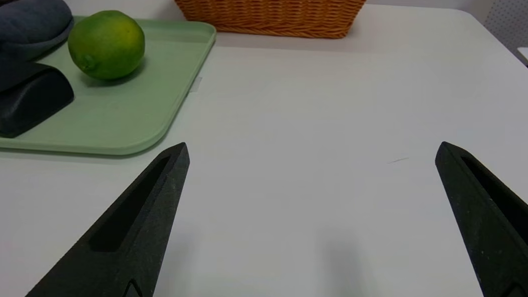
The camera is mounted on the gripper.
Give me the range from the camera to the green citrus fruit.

0.300m

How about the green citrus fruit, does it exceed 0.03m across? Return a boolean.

true

